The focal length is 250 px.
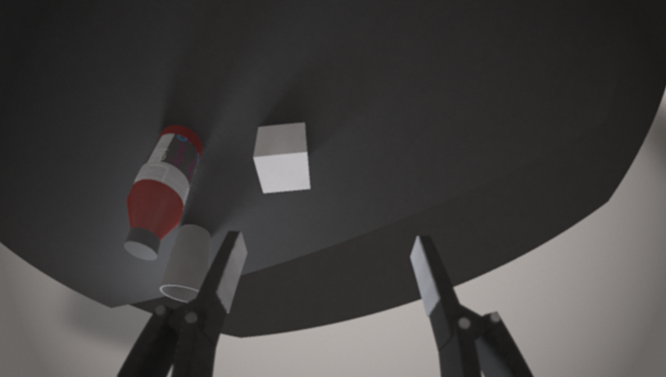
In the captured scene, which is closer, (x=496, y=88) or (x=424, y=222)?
(x=496, y=88)

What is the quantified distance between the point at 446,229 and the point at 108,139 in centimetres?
236.8

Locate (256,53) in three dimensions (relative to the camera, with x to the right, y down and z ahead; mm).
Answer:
(-65, -114, 185)

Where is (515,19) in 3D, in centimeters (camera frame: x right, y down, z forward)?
(18.6, -17.4, 16.6)

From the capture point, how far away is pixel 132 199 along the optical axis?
0.517ft

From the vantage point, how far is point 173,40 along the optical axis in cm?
15.8

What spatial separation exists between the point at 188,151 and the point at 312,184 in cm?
15.6

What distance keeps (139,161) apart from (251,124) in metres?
0.157

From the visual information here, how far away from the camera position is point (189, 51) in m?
0.169

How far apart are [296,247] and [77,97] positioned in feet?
1.316

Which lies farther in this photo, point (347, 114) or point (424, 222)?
point (424, 222)

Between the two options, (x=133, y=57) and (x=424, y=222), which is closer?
(x=133, y=57)

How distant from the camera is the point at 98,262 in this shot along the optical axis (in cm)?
41.5

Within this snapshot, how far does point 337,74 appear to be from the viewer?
8.30 inches

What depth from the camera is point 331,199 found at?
34.1 cm

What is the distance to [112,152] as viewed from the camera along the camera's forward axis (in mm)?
223

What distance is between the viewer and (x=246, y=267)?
46.7 centimetres
